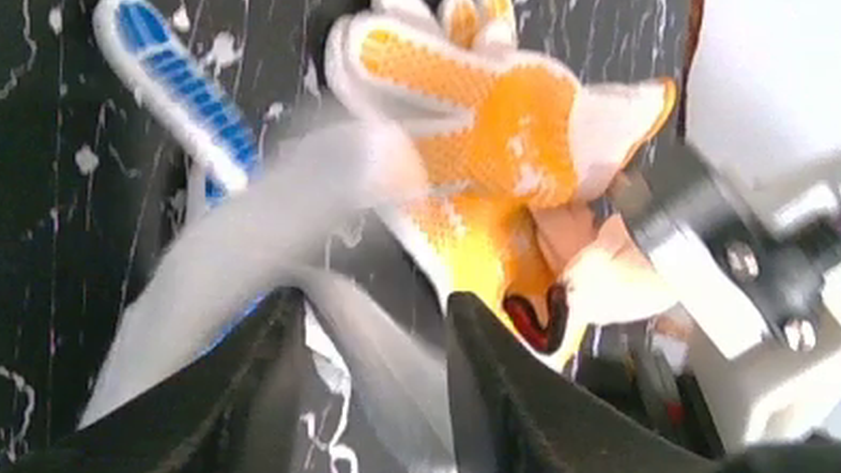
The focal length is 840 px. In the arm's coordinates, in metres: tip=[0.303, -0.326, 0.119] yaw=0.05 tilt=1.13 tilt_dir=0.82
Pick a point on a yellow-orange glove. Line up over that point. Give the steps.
Yellow-orange glove: at (501, 112)
Going straight down, the gripper lands at: (25, 236)
Error right in the image ≈ 0.198 m
Error up in the image ≈ 0.020 m
Image right, in the arm's axes = (cos(yaw), sin(yaw)) = (cos(0.05), sin(0.05)) = (0.999, 0.050)
Image up, in the arm's axes = (-sin(yaw), cos(yaw)) = (-0.050, 0.999)
Move = error right * image right + error up * image up = 0.198 * (0.999, 0.050) + 0.020 * (-0.050, 0.999) = (0.197, 0.030) m
New position = tip + move = (0.303, -0.326) + (0.197, 0.030) = (0.500, -0.296) m
Length of the move = sqrt(0.197^2 + 0.030^2) = 0.199 m
Lined up before the move (within 0.02 m)? 0.199 >= 0.02, so no
